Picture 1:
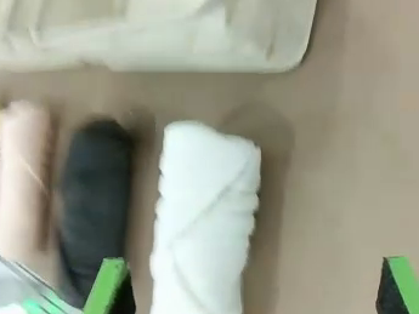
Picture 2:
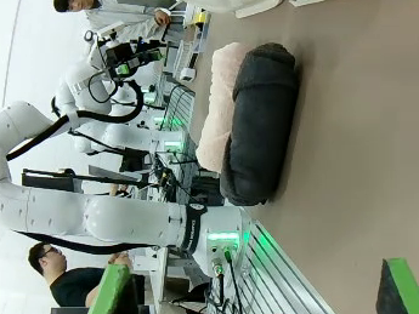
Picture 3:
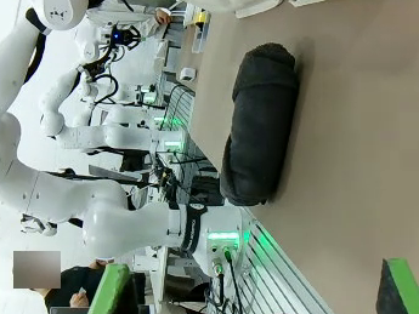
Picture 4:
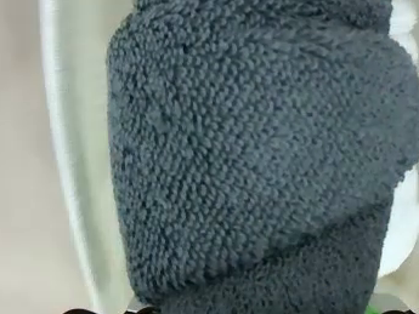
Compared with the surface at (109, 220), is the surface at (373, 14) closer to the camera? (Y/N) Y
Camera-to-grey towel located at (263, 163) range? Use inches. Around 3.2 in
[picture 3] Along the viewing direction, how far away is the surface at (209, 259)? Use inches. Around 44.1 in
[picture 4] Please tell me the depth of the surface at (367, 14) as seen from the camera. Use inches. Around 3.4 in
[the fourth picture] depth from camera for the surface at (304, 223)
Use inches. Around 3.3 in
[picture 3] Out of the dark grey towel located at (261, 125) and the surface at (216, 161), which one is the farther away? The surface at (216, 161)
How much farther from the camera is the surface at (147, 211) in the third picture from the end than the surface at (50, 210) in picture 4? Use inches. 29.3 in
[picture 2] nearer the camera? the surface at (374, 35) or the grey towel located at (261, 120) The surface at (374, 35)
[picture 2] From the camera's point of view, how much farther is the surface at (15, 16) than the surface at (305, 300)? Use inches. Around 146.0 in
